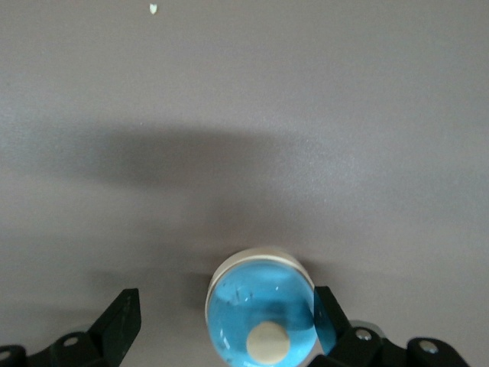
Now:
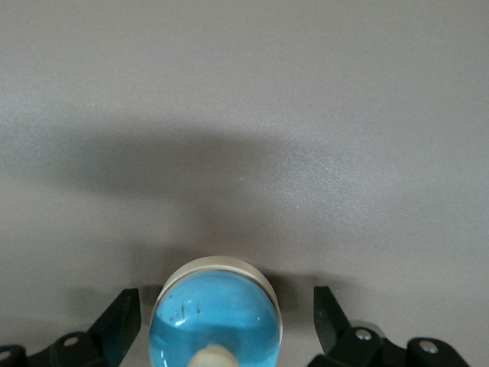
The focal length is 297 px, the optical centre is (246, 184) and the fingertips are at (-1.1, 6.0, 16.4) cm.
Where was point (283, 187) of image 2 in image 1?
[288, 180]
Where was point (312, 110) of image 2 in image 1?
[312, 106]
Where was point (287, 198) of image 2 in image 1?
[293, 190]
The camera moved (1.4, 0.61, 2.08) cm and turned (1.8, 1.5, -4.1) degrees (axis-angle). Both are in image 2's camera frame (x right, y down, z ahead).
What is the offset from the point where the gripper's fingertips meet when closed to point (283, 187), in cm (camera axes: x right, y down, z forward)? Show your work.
Match in image 1: (288, 180)
Lens distortion: small
Corrected for the turn = (288, 180) rotated by (-1.8, -1.5, 4.1) degrees = (280, 192)
Shift in y = 192 - 187 = 5 px, too small to triangulate
Estimated depth ~ 14.8 cm
Right of the camera = (x - centre x) * depth / focal length = (283 - 246) * 14.8 / 297 = 1.8 cm
Down from the camera = (y - centre y) * depth / focal length = (187 - 184) * 14.8 / 297 = 0.1 cm
Offset = (right, down, depth) - fingertips = (1.8, 0.1, 14.8) - (-1.1, 6.0, 16.4) = (2.9, -5.9, -1.6) cm
Between the fingers? no
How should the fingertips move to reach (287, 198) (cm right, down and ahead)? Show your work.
Match in image 1: (293, 190)
Lens distortion: small
Corrected for the turn = (293, 190) rotated by (-1.8, -1.5, 4.1) degrees = (284, 202)
Shift in y = 202 - 198 = 4 px, too small to triangulate
Estimated depth ~ 14.9 cm
Right of the camera = (x - centre x) * depth / focal length = (287 - 246) * 14.9 / 297 = 2.1 cm
Down from the camera = (y - centre y) * depth / focal length = (198 - 184) * 14.9 / 297 = 0.7 cm
Offset = (right, down, depth) - fingertips = (2.1, 0.7, 14.9) - (-1.1, 6.0, 16.4) = (3.2, -5.3, -1.5) cm
Between the fingers? no
